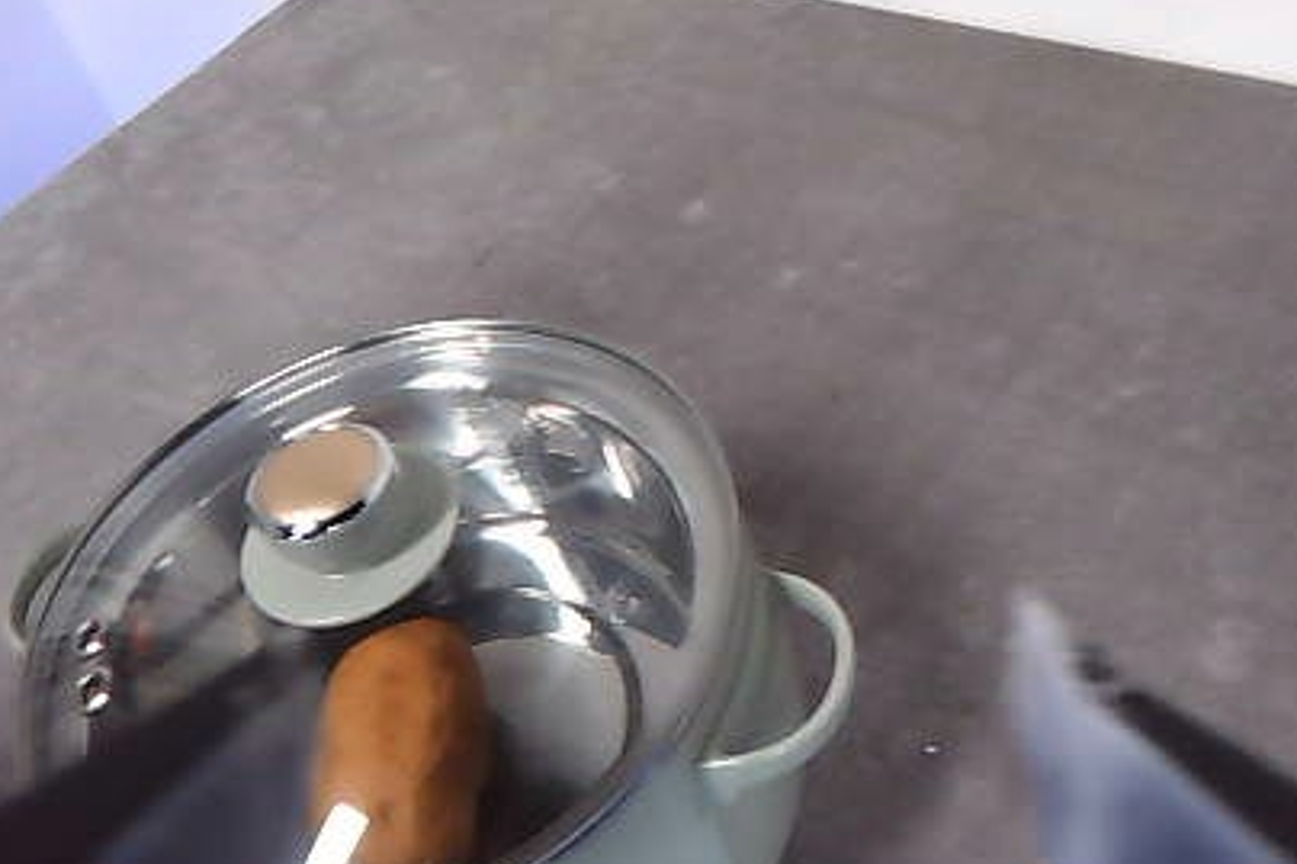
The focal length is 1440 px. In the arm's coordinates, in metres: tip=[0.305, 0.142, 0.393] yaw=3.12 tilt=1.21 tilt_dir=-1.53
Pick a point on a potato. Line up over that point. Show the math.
Potato: pixel (406, 756)
Spot straight below the gripper: below the image
Error right in the image ≈ -0.128 m
Error up in the image ≈ 0.182 m
Image right, in the arm's axes = (cos(yaw), sin(yaw)) = (cos(3.12), sin(3.12)) = (-1.000, 0.022)
Image up, in the arm's axes = (-sin(yaw), cos(yaw)) = (-0.022, -1.000)
Move = error right × image right + error up × image up = -0.128 × (-1.000, 0.022) + 0.182 × (-0.022, -1.000) = (0.124, -0.185) m
New position = tip + move = (0.305, 0.142) + (0.124, -0.185) = (0.429, -0.043) m
Length of the move = √(0.124² + (-0.185)²) = 0.223 m
Lined up already (within 0.02 m)? 0.223 ≥ 0.02, so no
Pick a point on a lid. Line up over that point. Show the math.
Lid: pixel (499, 489)
Spot straight below the gripper: below the image
Error right in the image ≈ -0.112 m
Error up in the image ≈ 0.309 m
Image right, in the arm's axes = (cos(yaw), sin(yaw)) = (cos(3.12), sin(3.12)) = (-1.000, 0.022)
Image up, in the arm's axes = (-sin(yaw), cos(yaw)) = (-0.022, -1.000)
Move = error right × image right + error up × image up = -0.112 × (-1.000, 0.022) + 0.309 × (-0.022, -1.000) = (0.105, -0.311) m
New position = tip + move = (0.305, 0.142) + (0.105, -0.311) = (0.410, -0.169) m
Length of the move = √(0.105² + (-0.311)²) = 0.328 m
Lined up already (within 0.02 m)? 0.328 ≥ 0.02, so no
